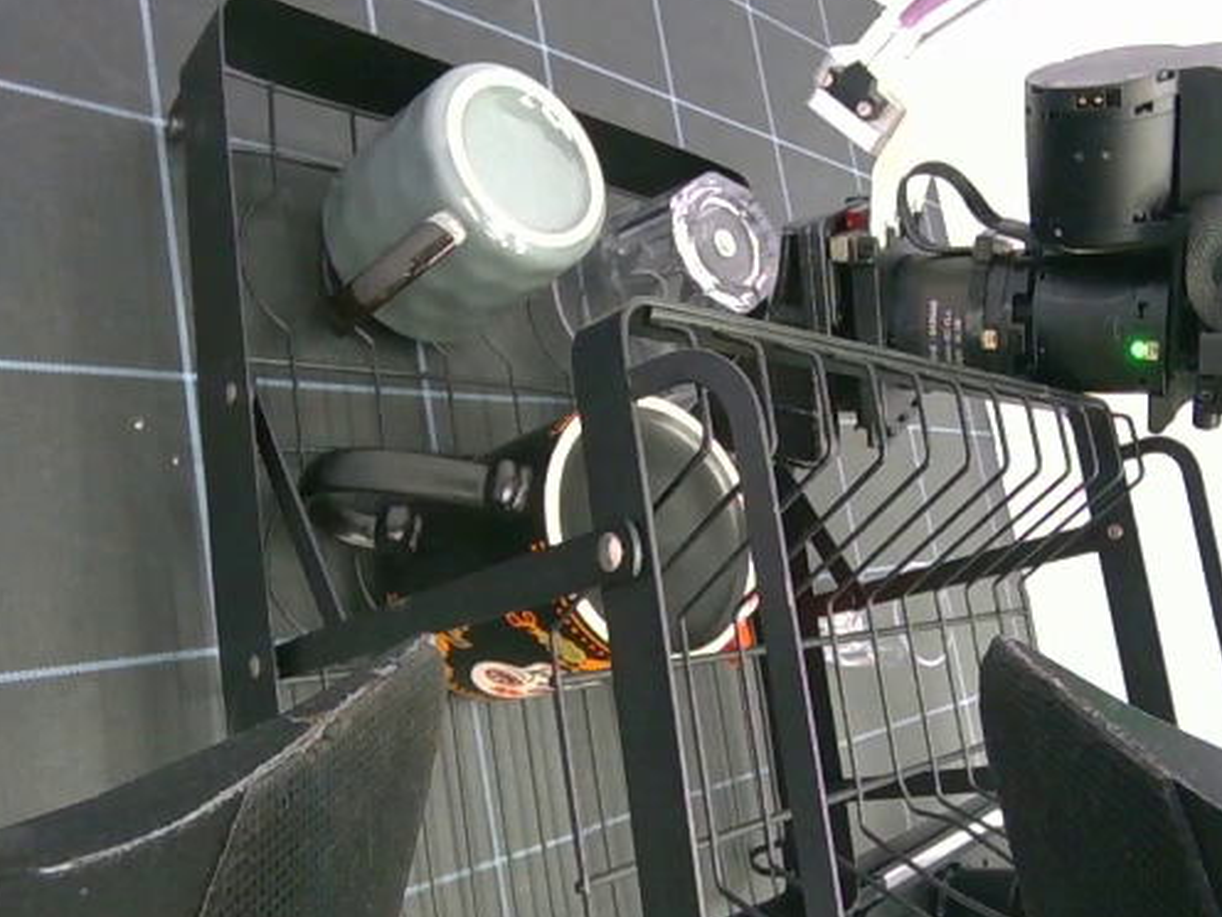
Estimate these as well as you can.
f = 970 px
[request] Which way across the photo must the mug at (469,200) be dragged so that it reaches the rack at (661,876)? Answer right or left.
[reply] right
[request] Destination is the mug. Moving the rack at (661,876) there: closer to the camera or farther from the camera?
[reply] farther
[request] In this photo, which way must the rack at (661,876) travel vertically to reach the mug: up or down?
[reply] up
